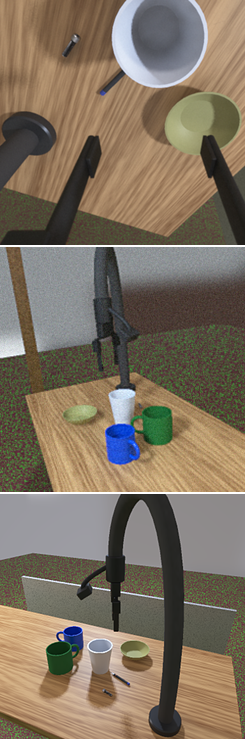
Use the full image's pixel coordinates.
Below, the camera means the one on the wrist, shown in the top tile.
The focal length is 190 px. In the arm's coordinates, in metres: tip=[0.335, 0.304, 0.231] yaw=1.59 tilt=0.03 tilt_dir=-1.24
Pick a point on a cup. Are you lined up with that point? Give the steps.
Cup: at (159, 40)
Where the gripper would land: (154, 66)
Gap right in the image ≈ 0.009 m
Gap up in the image ≈ 0.037 m
Image right, in the arm's axes = (cos(yaw), sin(yaw)) = (cos(1.59), sin(1.59)) = (-0.019, 1.000)
Image up, in the arm's axes = (-sin(yaw), cos(yaw)) = (-1.000, -0.019)
Move = gap right × image right + gap up × image up = 0.009 × (-0.019, 1.000) + 0.037 × (-1.000, -0.019) = (-0.037, 0.008) m
Target = tip + move = (0.335, 0.304) + (-0.037, 0.008) = (0.298, 0.312) m
Distance to move = √((-0.037)² + 0.008²) = 0.038 m
Lined up (within 0.02 m)? 0.038 ≥ 0.02, so no
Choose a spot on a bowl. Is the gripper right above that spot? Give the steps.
Bowl: at (203, 121)
Where the gripper would land: (154, 66)
Gap right in the image ≈ 0.087 m
Gap up in the image ≈ -0.096 m
Image right, in the arm's axes = (cos(yaw), sin(yaw)) = (cos(1.59), sin(1.59)) = (-0.019, 1.000)
Image up, in the arm's axes = (-sin(yaw), cos(yaw)) = (-1.000, -0.019)
Move = gap right × image right + gap up × image up = 0.087 × (-0.019, 1.000) + (-0.096) × (-1.000, -0.019) = (0.094, 0.089) m
Target = tip + move = (0.335, 0.304) + (0.094, 0.089) = (0.429, 0.393) m
Distance to move = √(0.094² + 0.089²) = 0.129 m
Lined up (within 0.02 m)? 0.129 ≥ 0.02, so no
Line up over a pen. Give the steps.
Pen: at (112, 83)
Where the gripper would land: (154, 66)
Gap right in the image ≈ -0.064 m
Gap up in the image ≈ -0.024 m
Image right, in the arm's axes = (cos(yaw), sin(yaw)) = (cos(1.59), sin(1.59)) = (-0.019, 1.000)
Image up, in the arm's axes = (-sin(yaw), cos(yaw)) = (-1.000, -0.019)
Move = gap right × image right + gap up × image up = -0.064 × (-0.019, 1.000) + (-0.024) × (-1.000, -0.019) = (0.025, -0.064) m
Target = tip + move = (0.335, 0.304) + (0.025, -0.064) = (0.360, 0.240) m
Distance to move = √(0.025² + (-0.064)²) = 0.069 m
Already lined up (within 0.02 m)? 0.069 ≥ 0.02, so no
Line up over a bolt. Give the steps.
Bolt: at (71, 44)
Where the gripper would land: (154, 66)
Gap right in the image ≈ -0.115 m
Gap up in the image ≈ 0.032 m
Image right, in the arm's axes = (cos(yaw), sin(yaw)) = (cos(1.59), sin(1.59)) = (-0.019, 1.000)
Image up, in the arm's axes = (-sin(yaw), cos(yaw)) = (-1.000, -0.019)
Move = gap right × image right + gap up × image up = -0.115 × (-0.019, 1.000) + 0.032 × (-1.000, -0.019) = (-0.030, -0.116) m
Target = tip + move = (0.335, 0.304) + (-0.030, -0.116) = (0.305, 0.188) m
Distance to move = √((-0.030)² + (-0.116)²) = 0.120 m
Already lined up (within 0.02 m)? 0.120 ≥ 0.02, so no
